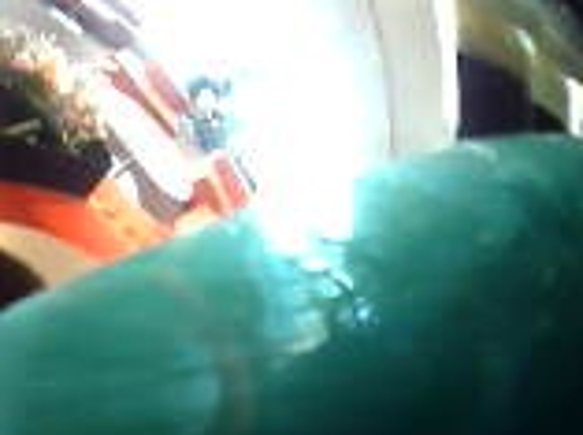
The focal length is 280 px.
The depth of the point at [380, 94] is 16 feet.
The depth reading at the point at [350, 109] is 17 feet.
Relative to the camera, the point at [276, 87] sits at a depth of 18 feet.
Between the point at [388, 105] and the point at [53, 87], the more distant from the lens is the point at [388, 105].
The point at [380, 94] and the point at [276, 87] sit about 6 feet from each other.
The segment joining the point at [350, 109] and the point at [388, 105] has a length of 2 feet.
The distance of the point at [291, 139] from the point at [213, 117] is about 5 feet.
